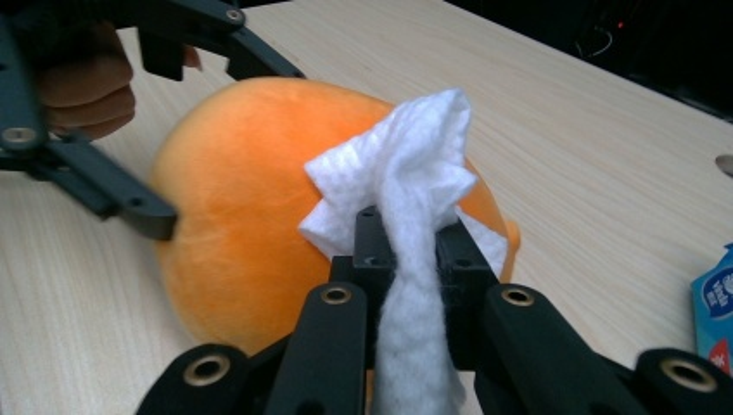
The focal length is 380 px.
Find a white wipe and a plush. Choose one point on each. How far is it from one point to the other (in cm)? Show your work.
White wipe: at (395, 168), depth ~ 9.0 cm
Plush: at (242, 267), depth ~ 10.6 cm
Gap in the image plane ~ 4.9 cm
Depth gap = 10.6 - 9.0 = 1.6 cm
Distance = sqrt(gap in the image plane**2 + depth gap**2) = sqrt(4.9**2 + 1.6**2) = 5.2 cm
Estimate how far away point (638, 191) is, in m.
0.298
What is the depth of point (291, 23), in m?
0.494
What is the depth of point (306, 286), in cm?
10.9
